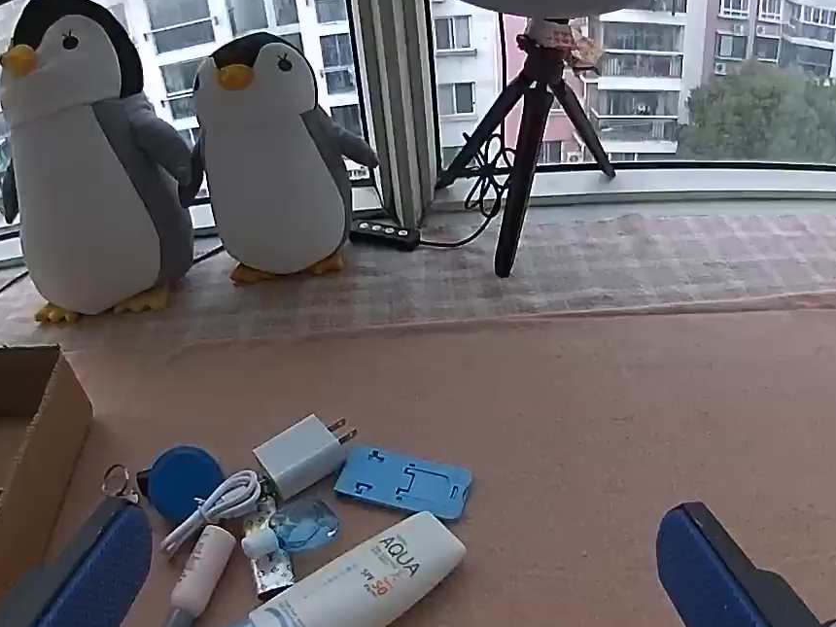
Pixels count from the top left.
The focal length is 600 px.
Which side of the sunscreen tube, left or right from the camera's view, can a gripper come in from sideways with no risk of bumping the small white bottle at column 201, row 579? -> right
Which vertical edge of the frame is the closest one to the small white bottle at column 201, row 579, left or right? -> left
